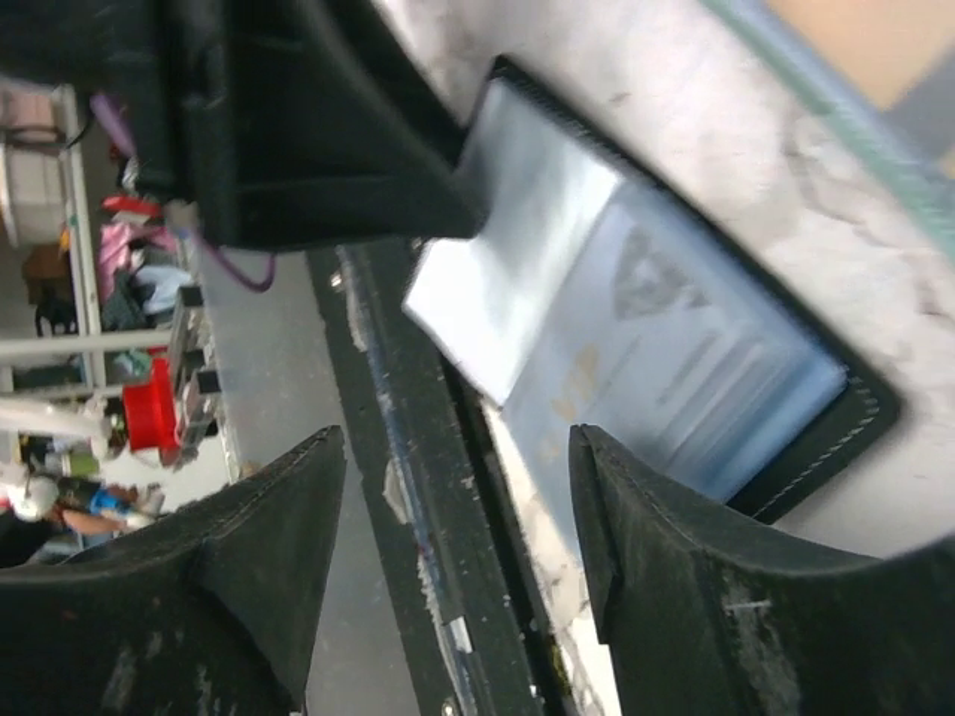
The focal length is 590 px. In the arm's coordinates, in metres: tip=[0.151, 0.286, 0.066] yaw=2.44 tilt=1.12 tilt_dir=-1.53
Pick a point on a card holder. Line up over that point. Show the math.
Card holder: pixel (863, 410)
Where the gripper would land: (584, 414)
Gap right in the picture ≈ 0.072 m
Gap up in the picture ≈ 0.012 m
Picture right, in the arm's axes = (cos(yaw), sin(yaw)) = (cos(2.44), sin(2.44)) = (-0.764, 0.645)
Picture up, in the arm's axes = (-sin(yaw), cos(yaw)) = (-0.645, -0.764)
Move = gap right * picture right + gap up * picture up = 0.072 * (-0.764, 0.645) + 0.012 * (-0.645, -0.764) = (-0.063, 0.037) m
Goal = tip + move = (0.151, 0.286) + (-0.063, 0.037) = (0.088, 0.323) m
Length of the move = sqrt((-0.063)^2 + 0.037^2) = 0.073 m
Already lined up (within 0.02 m)? 0.073 >= 0.02, so no
